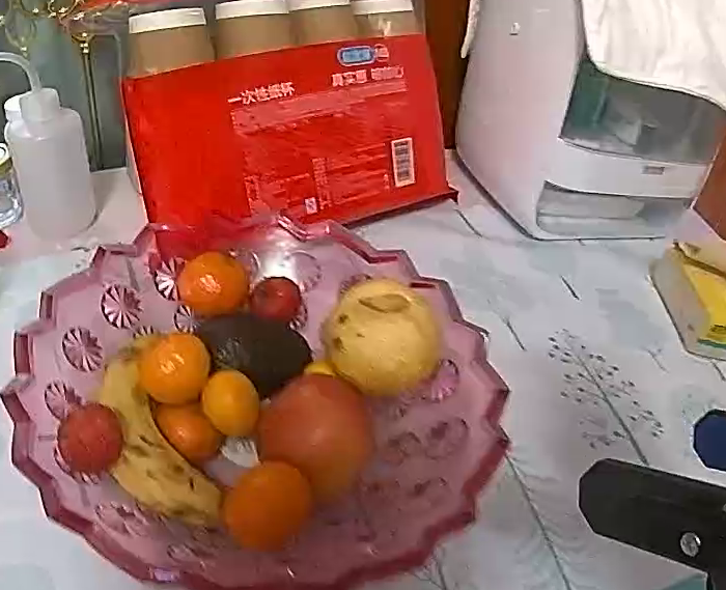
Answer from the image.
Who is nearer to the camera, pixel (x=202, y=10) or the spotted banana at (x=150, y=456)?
the spotted banana at (x=150, y=456)
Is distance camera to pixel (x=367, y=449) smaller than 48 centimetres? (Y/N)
Y
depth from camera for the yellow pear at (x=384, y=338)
34.2 centimetres
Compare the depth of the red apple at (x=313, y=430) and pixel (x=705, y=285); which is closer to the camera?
the red apple at (x=313, y=430)
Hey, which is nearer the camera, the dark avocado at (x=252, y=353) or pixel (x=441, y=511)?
pixel (x=441, y=511)
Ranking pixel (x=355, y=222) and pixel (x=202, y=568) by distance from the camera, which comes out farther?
pixel (x=355, y=222)
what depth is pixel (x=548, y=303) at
54.0 centimetres
